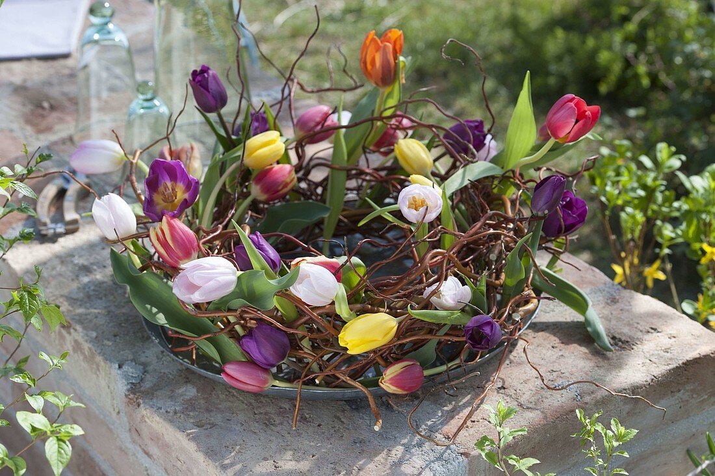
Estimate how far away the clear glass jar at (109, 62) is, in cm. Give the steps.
Endpoints: (104, 0), (99, 138)
Physical span ≈ 19.2 cm
Span in pixels = sqrt((104 - 99)^2 + (138 - 0)^2) = 138 px
Focal length ≈ 1650 px
Depth = focal length * physical span / span in pixels = 1650 * 19.2 / 138 = 229.6 cm
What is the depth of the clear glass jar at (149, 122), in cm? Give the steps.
Endpoints: (147, 81), (132, 152)
Physical span ≈ 9.5 cm
Span in pixels = sqrt((147 - 132)^2 + (152 - 81)^2) = 73 px
Depth = focal length * physical span / span in pixels = 1650 * 9.5 / 73 = 214.7 cm
